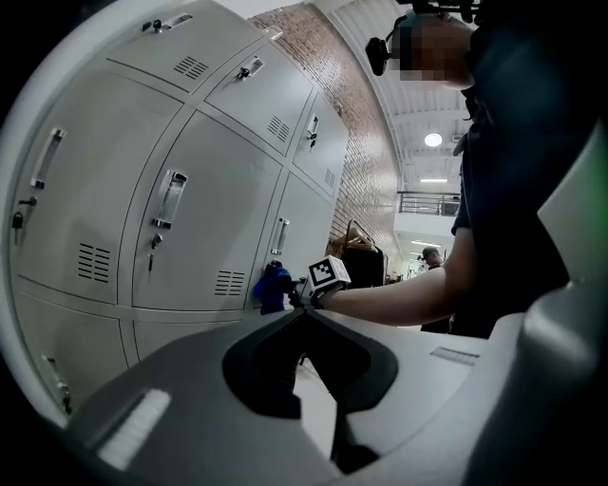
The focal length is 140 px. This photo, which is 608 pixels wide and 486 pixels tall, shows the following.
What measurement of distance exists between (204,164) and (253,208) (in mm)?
149

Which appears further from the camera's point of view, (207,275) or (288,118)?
(288,118)

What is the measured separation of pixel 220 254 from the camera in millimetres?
298

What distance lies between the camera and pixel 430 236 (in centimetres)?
342.7

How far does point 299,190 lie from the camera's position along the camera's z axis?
456 millimetres

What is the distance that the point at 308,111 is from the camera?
430mm

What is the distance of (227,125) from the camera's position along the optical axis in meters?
0.25

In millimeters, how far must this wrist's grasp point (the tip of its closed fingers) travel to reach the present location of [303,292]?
224

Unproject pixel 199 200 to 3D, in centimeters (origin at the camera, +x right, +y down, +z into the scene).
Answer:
(-21.4, -8.4, 24.8)

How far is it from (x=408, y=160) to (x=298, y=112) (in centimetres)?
528.2

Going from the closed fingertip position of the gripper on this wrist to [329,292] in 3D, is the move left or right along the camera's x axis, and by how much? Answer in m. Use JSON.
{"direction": "right", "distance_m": 0.048}

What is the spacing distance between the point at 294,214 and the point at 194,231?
11.38 inches

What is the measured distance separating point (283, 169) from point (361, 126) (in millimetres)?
2354

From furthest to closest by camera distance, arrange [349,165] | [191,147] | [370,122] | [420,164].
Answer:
[420,164], [370,122], [349,165], [191,147]

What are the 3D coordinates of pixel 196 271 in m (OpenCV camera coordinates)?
(-0.230, 0.064, 0.260)

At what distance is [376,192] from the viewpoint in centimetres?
251.2

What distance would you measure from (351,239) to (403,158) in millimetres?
4558

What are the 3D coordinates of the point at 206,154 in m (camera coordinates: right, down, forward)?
(-0.204, -0.184, 0.238)

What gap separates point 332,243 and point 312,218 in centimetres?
104.9

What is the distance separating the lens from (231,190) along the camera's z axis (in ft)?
0.97

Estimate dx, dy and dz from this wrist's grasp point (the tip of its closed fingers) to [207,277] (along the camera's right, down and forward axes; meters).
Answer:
(-0.223, 0.027, 0.170)

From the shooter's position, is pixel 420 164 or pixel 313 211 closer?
pixel 313 211

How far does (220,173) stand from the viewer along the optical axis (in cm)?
27.0

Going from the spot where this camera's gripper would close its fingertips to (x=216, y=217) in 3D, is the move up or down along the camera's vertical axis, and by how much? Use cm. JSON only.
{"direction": "up", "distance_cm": 10.5}

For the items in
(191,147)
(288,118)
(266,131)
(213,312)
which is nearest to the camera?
(191,147)

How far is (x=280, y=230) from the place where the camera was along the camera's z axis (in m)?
0.42
